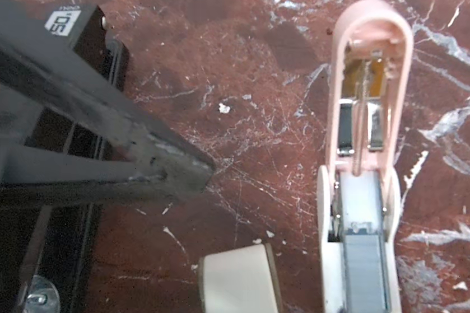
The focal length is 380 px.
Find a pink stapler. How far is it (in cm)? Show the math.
Location: (358, 195)
Opposite edges: (317, 176), (397, 179)
Apparent span = sqrt((397 - 317)^2 + (179 - 176)^2) = 80 px
True span: about 2.9 cm
Depth = focal length * true span / apparent span = 380 * 2.9 / 80 = 13.8 cm
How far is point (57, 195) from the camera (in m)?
0.111
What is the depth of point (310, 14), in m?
0.207
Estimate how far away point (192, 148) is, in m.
0.108
